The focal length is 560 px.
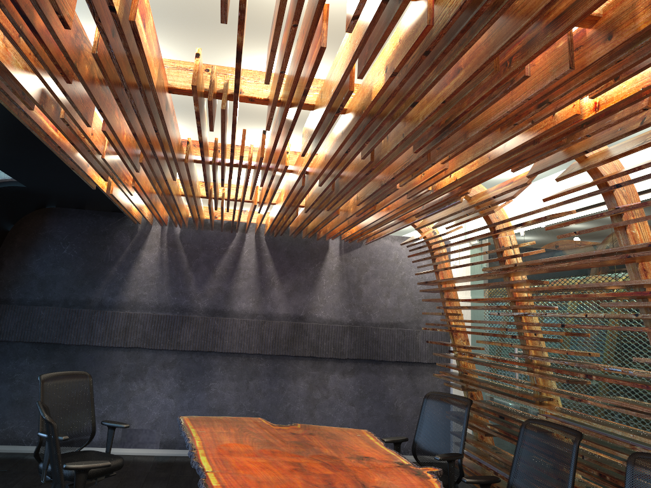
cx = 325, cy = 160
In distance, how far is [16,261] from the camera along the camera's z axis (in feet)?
24.3

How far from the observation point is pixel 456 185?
446cm

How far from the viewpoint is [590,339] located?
5.53m

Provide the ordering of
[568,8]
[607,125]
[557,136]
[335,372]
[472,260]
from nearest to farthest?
[568,8] < [607,125] < [557,136] < [335,372] < [472,260]

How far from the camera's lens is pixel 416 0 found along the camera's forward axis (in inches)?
87.6

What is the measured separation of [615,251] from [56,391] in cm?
461

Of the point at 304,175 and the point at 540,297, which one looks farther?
the point at 304,175

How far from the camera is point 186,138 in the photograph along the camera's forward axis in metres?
5.86

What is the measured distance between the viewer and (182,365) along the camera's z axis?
24.5 feet

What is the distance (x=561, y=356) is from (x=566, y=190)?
2.97 metres

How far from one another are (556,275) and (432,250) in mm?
1395

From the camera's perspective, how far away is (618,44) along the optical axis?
215cm

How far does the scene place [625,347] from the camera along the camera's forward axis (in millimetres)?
5053

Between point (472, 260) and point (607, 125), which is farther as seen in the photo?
point (472, 260)

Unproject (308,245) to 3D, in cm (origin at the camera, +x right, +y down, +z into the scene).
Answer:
(-26, 125, 817)

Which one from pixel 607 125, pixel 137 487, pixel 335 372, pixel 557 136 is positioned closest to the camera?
pixel 607 125

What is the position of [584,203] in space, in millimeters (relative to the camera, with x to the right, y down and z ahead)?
(2657, 444, 5717)

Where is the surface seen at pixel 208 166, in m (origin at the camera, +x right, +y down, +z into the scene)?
(-1.01, 0.06, 4.84)

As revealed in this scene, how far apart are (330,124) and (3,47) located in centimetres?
168

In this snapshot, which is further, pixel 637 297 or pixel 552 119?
pixel 637 297

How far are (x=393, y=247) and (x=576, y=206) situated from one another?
3.12 metres

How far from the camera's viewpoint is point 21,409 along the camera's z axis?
276 inches

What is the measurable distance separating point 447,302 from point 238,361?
2994mm
